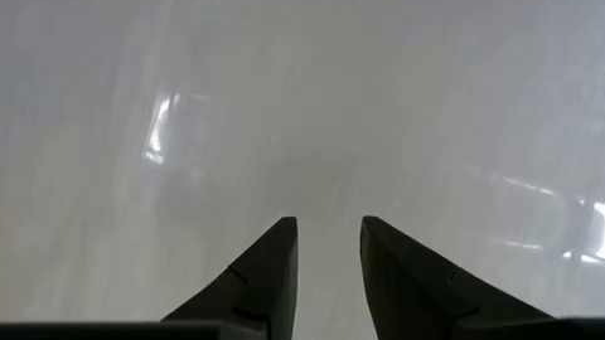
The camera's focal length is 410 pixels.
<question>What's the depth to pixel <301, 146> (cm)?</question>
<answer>25 cm.</answer>
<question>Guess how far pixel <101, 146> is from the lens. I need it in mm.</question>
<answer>229 mm.</answer>
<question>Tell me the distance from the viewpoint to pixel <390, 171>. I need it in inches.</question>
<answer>10 in.</answer>
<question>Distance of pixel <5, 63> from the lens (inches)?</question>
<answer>9 in.</answer>
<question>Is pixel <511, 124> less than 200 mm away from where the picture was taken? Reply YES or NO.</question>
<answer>NO.</answer>
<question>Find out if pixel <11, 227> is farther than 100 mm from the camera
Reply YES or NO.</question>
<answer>YES.</answer>
